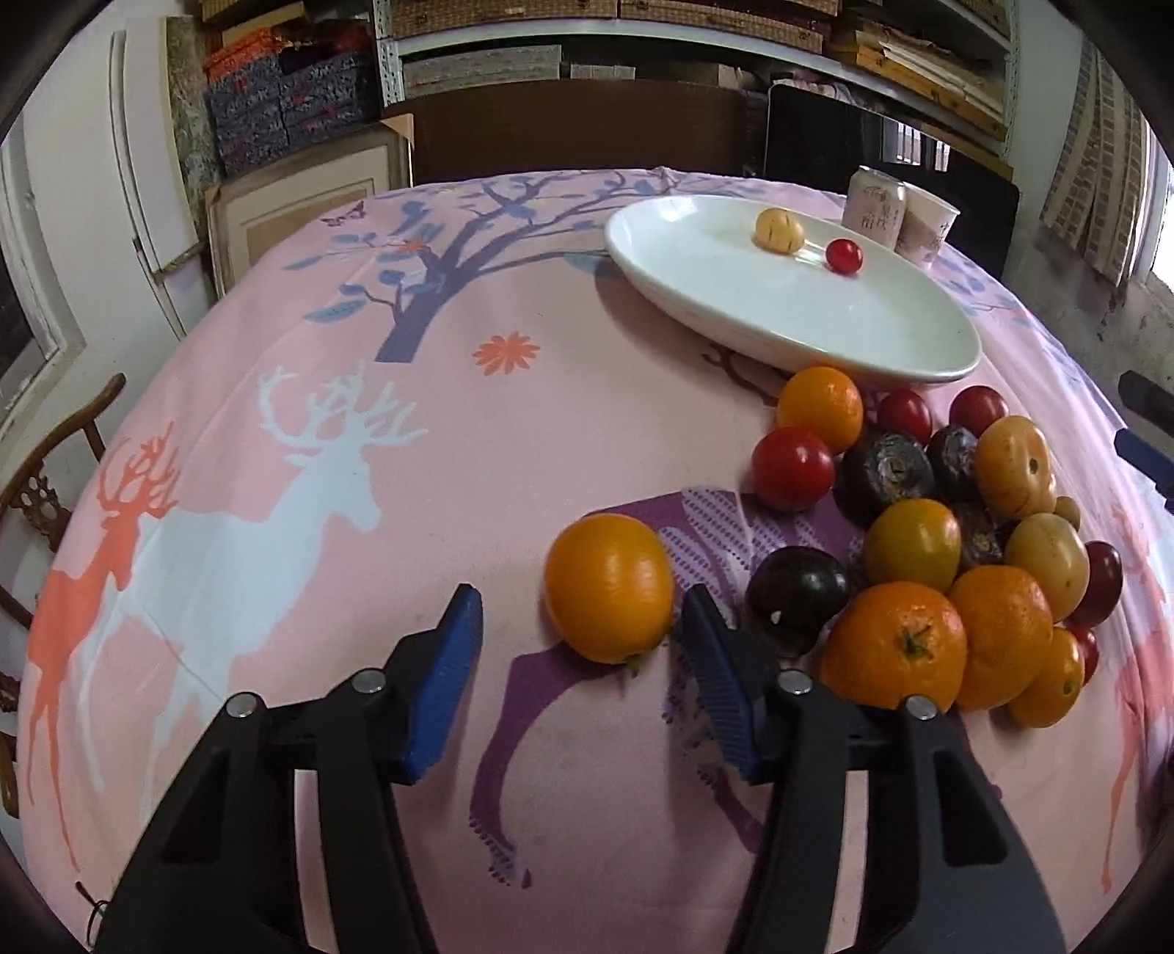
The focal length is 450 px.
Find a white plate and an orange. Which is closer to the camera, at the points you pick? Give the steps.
White plate: at (886, 326), depth ≈ 23.8 cm
Orange: at (609, 574), depth ≈ 11.2 cm
Depths: 11.2 < 23.8
Closer: orange
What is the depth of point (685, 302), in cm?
18.3
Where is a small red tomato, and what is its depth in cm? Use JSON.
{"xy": [792, 468], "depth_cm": 13.7}
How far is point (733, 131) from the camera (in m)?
0.825
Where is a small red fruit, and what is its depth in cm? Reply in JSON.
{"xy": [845, 256], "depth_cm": 27.5}
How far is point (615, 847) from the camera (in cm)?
8.8
